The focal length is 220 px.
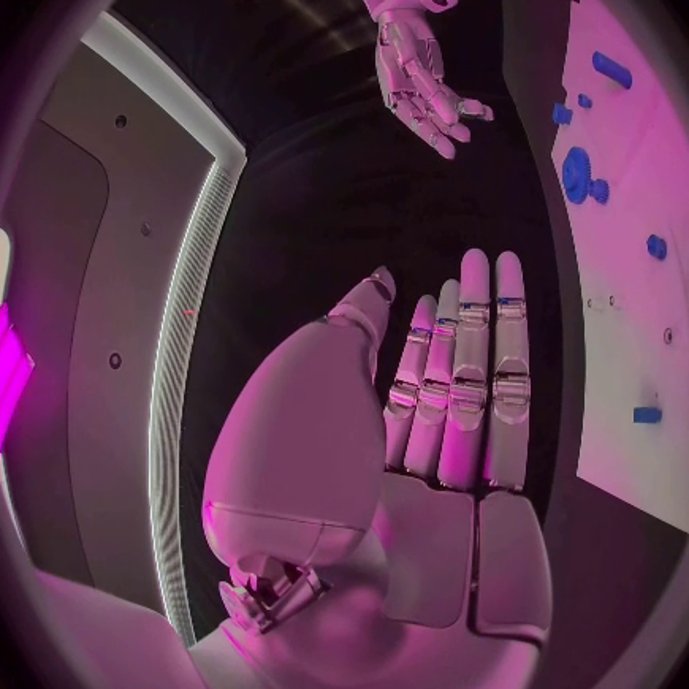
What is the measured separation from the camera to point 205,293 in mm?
1170

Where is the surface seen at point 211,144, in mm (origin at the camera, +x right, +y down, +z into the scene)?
(-938, -1097, 1104)

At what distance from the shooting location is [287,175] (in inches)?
40.82

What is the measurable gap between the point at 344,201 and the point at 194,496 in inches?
53.16

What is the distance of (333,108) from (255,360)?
124.4cm

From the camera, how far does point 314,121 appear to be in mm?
1075

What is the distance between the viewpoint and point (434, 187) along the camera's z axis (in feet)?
2.070

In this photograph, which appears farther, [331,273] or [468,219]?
[331,273]

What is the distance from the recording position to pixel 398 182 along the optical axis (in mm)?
700

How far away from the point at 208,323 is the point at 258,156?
40.97 inches

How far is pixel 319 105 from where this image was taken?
104.1 cm

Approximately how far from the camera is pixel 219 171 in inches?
47.66

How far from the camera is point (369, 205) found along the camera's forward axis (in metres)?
0.734

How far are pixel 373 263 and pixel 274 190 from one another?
0.770m

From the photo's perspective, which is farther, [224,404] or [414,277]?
[224,404]

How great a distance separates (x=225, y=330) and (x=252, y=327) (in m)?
0.212

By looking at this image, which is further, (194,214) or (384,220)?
(194,214)

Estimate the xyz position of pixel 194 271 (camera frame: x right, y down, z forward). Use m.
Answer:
(-0.901, -0.346, 1.101)

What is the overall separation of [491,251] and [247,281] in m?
0.997

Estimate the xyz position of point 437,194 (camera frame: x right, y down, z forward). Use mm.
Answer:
(307, -408, 621)

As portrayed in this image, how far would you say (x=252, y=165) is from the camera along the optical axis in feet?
4.288

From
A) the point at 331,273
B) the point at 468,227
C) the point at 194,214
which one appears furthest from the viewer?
the point at 194,214

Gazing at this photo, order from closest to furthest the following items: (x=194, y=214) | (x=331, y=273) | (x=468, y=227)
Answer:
1. (x=468, y=227)
2. (x=331, y=273)
3. (x=194, y=214)
